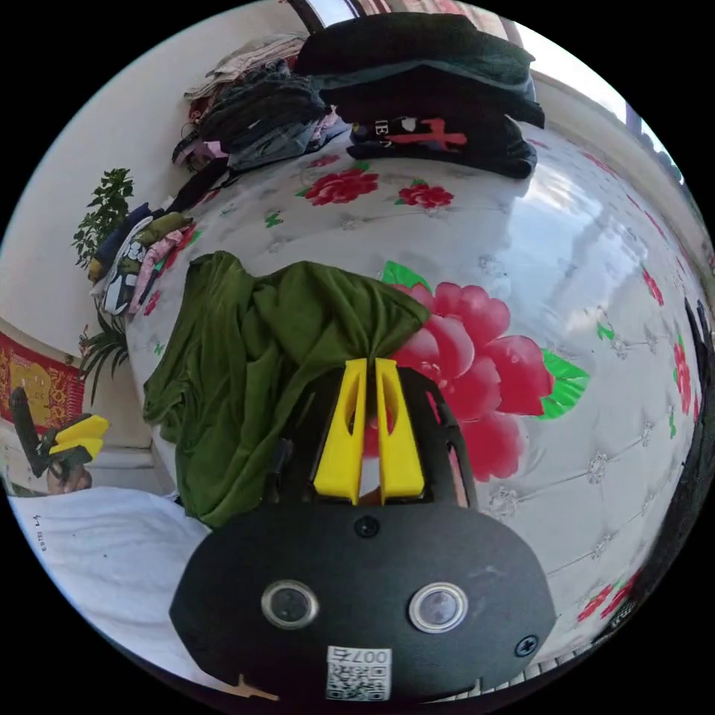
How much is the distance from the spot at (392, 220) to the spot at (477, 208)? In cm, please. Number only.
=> 15
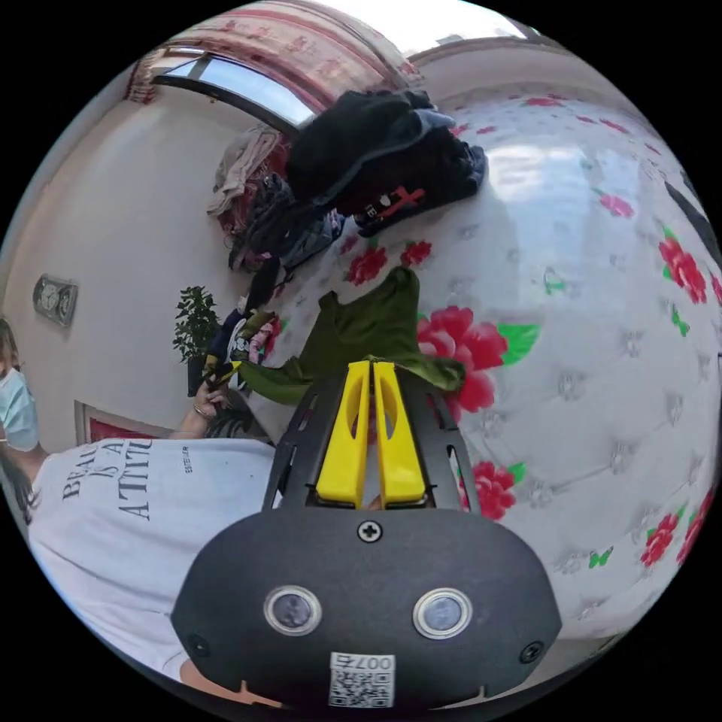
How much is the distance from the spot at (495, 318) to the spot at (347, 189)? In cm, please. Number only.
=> 54
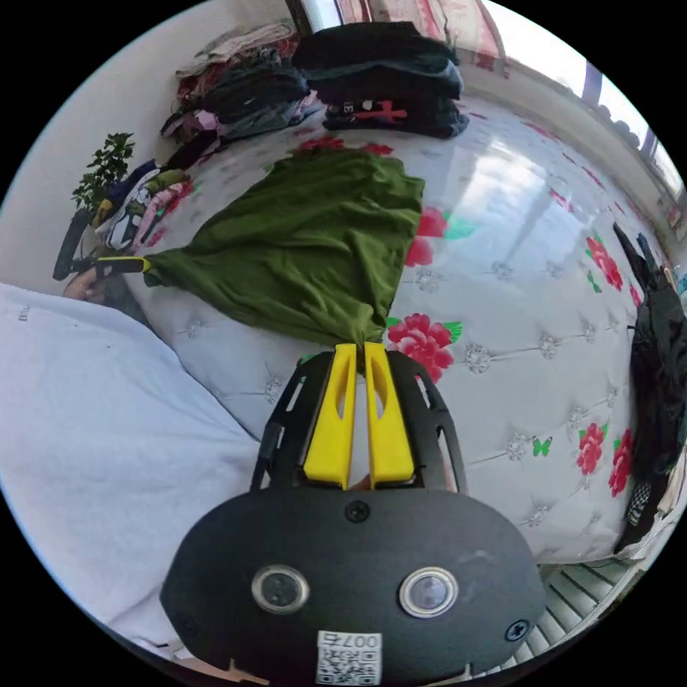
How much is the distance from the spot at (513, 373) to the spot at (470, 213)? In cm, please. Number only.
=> 32
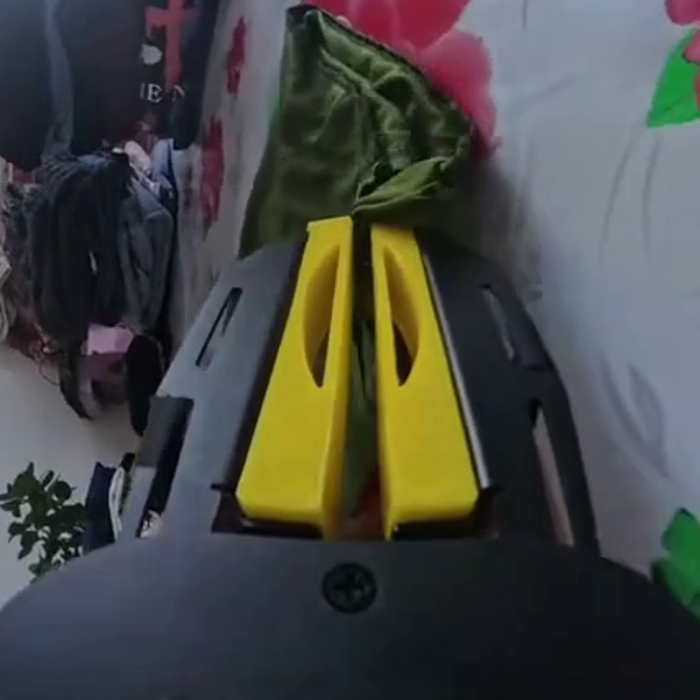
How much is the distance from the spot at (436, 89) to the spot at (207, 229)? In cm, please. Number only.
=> 56
